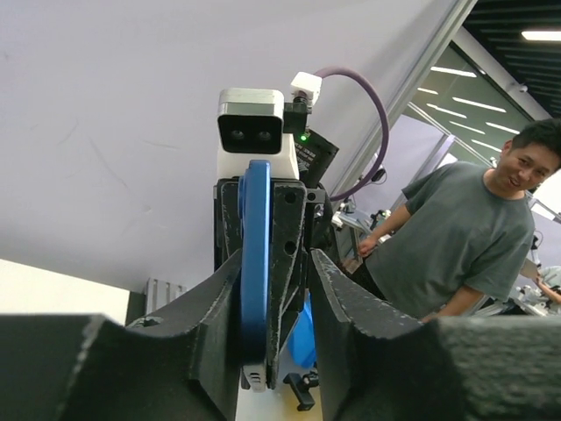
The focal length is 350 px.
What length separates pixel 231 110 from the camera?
0.212 m

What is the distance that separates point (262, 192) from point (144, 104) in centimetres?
57.6

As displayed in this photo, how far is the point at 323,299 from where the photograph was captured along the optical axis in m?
0.098

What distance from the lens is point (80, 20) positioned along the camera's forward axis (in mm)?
515

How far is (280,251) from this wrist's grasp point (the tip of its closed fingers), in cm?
7.0

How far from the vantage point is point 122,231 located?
713 millimetres

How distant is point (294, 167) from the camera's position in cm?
25.7

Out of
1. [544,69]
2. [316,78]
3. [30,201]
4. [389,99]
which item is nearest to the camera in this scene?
[316,78]

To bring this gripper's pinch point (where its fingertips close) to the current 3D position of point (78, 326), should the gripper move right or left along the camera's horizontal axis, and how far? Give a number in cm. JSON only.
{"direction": "left", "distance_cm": 1.9}

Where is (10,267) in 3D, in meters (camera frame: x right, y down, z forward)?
(-0.487, 0.093, 0.609)

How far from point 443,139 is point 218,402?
132.71 inches

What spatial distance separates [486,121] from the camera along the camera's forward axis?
13.867 ft

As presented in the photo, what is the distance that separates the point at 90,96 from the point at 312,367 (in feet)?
2.339

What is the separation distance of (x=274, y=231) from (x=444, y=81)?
4.441 m

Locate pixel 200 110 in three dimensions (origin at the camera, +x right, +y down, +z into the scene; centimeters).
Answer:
(-15.2, -19.4, 63.3)

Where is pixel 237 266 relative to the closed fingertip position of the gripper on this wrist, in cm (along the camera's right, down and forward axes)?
(-1.4, 0.0, -2.9)

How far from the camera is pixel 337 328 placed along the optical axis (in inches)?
2.88

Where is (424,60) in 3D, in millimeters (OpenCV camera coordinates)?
(282, -308, 678)

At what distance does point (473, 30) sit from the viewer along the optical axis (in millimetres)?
3728

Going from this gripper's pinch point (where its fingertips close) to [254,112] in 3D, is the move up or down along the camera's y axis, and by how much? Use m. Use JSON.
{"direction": "up", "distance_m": 0.081}

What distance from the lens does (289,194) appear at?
228 millimetres

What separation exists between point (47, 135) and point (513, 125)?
16.706ft

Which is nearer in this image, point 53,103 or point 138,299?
point 53,103

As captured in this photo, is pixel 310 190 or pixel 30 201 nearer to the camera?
pixel 310 190

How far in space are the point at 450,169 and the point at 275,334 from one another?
1.310 m

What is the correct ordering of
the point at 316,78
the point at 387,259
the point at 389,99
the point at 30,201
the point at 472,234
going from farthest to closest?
the point at 387,259
the point at 472,234
the point at 389,99
the point at 30,201
the point at 316,78

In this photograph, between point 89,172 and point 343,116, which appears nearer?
point 89,172
